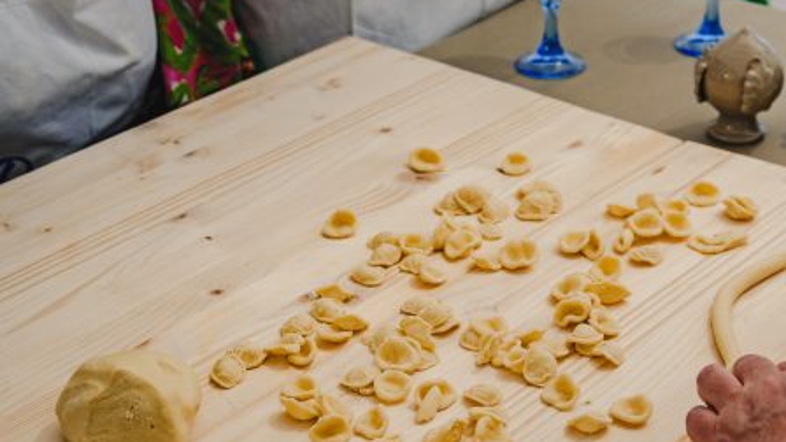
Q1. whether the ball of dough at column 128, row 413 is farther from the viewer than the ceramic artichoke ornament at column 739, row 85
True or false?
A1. False

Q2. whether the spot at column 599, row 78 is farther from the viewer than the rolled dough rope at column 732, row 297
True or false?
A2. True

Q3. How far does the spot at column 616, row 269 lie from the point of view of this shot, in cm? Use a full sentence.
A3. The spot at column 616, row 269 has a depth from the camera of 139.2 centimetres.

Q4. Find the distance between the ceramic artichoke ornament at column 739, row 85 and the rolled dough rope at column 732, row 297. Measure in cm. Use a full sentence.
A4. Measured point to point, the ceramic artichoke ornament at column 739, row 85 and the rolled dough rope at column 732, row 297 are 31.5 centimetres apart.

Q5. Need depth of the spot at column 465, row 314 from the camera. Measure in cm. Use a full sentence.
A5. Measured from the camera, the spot at column 465, row 314 is 136.1 centimetres away.

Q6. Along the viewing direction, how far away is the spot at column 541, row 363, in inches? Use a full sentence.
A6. The depth of the spot at column 541, row 363 is 51.0 inches.

